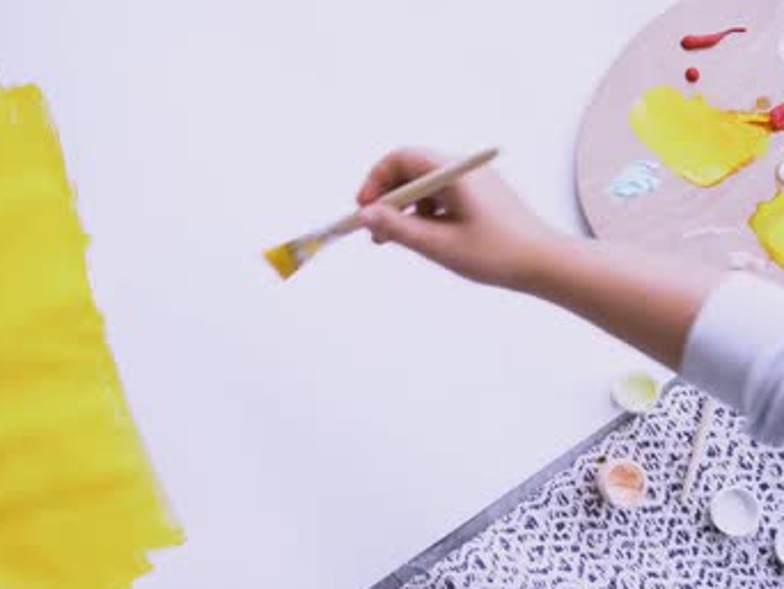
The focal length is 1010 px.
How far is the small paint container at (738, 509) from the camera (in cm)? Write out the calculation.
Edges: (708, 512), (761, 512)
Real span ≈ 4.8 cm
Span in pixels = 761 - 708 = 53 px
Depth = focal length * real span / span in pixels = 1010 * 4.8 / 53 = 91.5 cm
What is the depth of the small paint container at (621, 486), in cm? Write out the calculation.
Edges: (595, 482), (648, 482)
Real span ≈ 4.7 cm
Span in pixels = 648 - 595 = 53 px
Depth = focal length * real span / span in pixels = 1010 * 4.7 / 53 = 89.6 cm
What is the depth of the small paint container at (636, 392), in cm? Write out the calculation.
Edges: (611, 392), (661, 392)
Real span ≈ 4.5 cm
Span in pixels = 661 - 611 = 50 px
Depth = focal length * real span / span in pixels = 1010 * 4.5 / 50 = 90.9 cm
